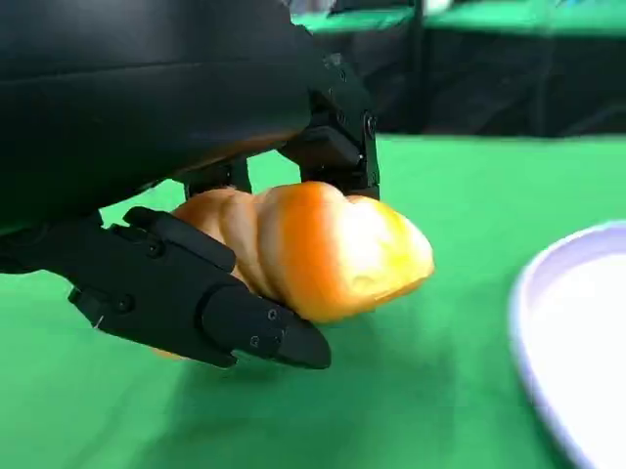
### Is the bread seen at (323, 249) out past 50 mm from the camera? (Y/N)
Y

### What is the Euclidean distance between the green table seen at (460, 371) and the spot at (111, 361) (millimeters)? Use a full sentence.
The estimated distance from the spot at (111, 361) to the green table seen at (460, 371) is 161 mm.

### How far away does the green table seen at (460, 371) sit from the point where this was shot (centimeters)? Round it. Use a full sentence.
The green table seen at (460, 371) appears at a camera distance of 16 cm.

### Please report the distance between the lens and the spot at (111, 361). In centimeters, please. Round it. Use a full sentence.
In this image, the depth of the spot at (111, 361) is roughly 18 cm.

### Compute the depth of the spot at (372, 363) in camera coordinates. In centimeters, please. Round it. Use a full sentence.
In camera coordinates, the spot at (372, 363) has a depth of 17 cm.

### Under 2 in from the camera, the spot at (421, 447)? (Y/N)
N

